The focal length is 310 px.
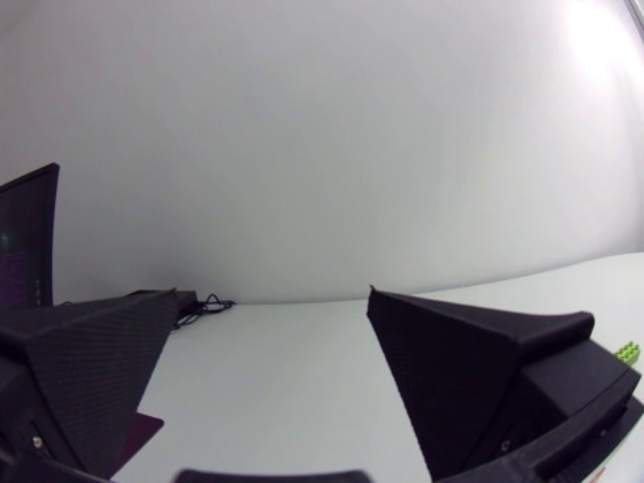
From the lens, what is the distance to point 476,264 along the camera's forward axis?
2.472 feet

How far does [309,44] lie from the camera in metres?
0.701

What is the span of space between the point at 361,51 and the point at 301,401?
31.20 inches

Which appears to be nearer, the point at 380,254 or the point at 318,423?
the point at 318,423

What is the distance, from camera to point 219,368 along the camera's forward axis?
1.620 feet

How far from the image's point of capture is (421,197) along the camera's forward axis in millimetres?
744

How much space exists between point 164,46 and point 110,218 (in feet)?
2.056

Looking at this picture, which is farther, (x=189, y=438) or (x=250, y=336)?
(x=250, y=336)

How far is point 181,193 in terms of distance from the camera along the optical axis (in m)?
0.826

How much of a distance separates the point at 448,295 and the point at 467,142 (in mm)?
386

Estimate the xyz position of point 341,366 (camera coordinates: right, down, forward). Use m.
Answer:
(0.038, 0.207, 0.477)

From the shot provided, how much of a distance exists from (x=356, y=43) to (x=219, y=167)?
0.514m

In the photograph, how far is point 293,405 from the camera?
0.380 metres

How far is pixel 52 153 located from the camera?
34.75 inches

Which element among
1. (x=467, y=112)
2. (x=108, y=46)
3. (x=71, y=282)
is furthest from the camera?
(x=71, y=282)

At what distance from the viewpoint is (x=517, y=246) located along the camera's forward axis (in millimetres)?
728

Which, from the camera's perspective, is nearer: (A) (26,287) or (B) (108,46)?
(A) (26,287)

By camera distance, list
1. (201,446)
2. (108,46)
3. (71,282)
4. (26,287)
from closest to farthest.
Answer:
(201,446) < (26,287) < (108,46) < (71,282)

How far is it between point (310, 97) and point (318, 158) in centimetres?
16.6

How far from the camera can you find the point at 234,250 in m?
0.837

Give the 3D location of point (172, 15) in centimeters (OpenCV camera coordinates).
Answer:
(-46.7, -75.3, 71.5)

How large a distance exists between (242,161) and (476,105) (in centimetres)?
66.2

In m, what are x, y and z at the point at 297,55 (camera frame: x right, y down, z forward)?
(-0.050, -0.497, 0.710)
